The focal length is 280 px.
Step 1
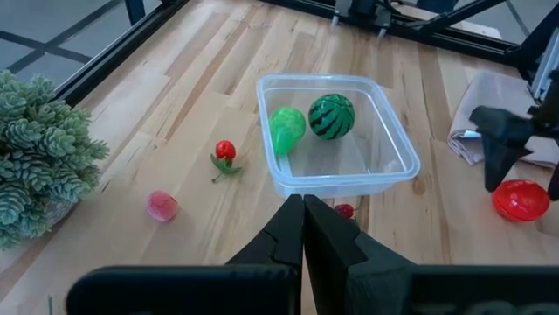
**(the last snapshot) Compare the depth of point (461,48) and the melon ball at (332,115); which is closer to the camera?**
The melon ball at (332,115)

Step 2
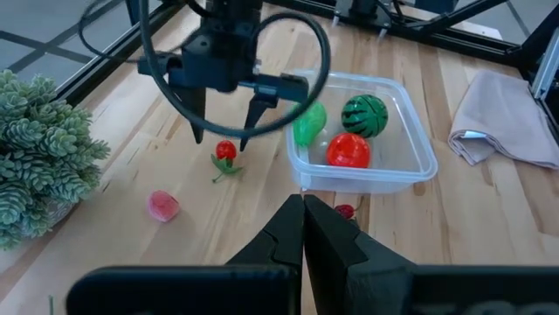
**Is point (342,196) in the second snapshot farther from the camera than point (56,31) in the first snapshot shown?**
No

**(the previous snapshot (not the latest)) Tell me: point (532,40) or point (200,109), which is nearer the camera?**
Point (200,109)

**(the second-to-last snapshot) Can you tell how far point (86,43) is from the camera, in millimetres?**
1951 mm

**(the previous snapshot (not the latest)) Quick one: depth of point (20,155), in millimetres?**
199 mm

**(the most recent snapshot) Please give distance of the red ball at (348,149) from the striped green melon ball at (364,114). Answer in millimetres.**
58 mm

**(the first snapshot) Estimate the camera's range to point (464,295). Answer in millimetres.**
36 mm

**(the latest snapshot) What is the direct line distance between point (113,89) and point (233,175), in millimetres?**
228 mm

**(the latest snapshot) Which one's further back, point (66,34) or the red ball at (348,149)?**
Point (66,34)

